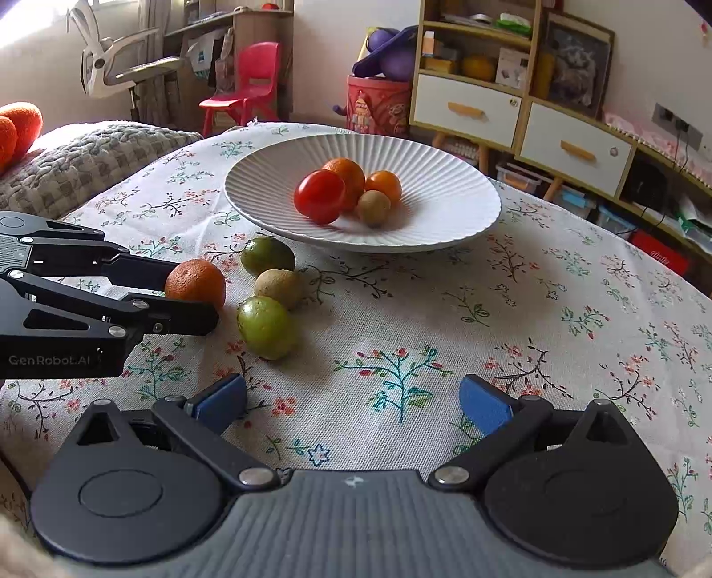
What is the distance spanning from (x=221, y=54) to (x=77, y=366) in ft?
5.470

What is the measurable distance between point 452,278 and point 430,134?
1.130 metres

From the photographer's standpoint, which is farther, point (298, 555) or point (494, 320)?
point (494, 320)

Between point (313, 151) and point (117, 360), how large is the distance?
25.8cm

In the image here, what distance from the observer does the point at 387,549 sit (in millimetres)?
38

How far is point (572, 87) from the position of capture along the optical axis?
2.637 feet

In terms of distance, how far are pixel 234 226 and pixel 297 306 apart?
4.01 inches

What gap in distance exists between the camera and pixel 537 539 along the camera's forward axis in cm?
3.5

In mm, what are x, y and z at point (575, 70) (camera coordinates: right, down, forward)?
(793, -827, 758)

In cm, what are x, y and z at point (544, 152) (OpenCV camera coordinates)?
(60.9, -47.6, 84.7)

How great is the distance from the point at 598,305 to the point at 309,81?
1.654m

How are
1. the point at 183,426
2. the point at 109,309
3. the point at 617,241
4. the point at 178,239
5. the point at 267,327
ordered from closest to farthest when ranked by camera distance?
the point at 183,426 < the point at 109,309 < the point at 267,327 < the point at 178,239 < the point at 617,241

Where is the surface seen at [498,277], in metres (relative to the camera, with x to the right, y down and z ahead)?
(0.102, -0.017, 0.218)

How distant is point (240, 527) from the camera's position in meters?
0.042

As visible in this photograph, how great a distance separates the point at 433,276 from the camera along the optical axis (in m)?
0.210

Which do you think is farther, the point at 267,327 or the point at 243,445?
the point at 267,327

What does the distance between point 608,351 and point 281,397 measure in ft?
0.682

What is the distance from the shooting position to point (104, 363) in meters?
0.092

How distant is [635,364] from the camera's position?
16.6cm

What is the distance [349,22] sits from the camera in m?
1.081

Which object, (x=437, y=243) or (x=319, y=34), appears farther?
(x=319, y=34)

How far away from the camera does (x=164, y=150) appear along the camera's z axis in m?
0.387

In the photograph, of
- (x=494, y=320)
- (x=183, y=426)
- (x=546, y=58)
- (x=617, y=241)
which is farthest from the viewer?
(x=546, y=58)
